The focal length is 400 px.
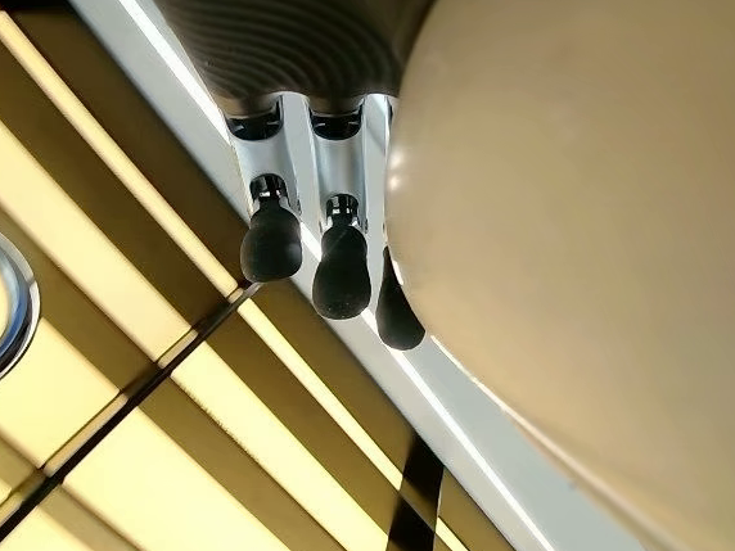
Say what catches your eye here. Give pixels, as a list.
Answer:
- plate [582, 220]

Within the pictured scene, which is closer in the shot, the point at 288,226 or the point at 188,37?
the point at 188,37

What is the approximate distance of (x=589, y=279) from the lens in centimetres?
6.1

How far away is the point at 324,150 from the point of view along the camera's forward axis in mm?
128

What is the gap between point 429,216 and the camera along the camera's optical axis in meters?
0.07

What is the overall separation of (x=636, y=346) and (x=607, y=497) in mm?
35

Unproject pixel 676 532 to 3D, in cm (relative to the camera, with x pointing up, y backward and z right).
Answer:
(-4.3, -6.6, 5.2)

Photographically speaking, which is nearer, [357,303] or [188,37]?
[188,37]

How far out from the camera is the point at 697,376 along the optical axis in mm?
57

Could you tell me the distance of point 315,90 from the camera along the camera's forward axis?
0.09 m

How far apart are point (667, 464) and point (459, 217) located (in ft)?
0.17

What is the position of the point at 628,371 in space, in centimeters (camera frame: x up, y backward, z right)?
(-1.5, -6.2, 4.0)

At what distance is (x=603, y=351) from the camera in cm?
6.3

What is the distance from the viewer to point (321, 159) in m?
0.13

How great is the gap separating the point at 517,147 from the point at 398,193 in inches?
0.95

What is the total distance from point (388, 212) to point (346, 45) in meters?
0.03

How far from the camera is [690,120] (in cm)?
4.8

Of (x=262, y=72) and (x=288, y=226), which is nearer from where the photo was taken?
(x=262, y=72)
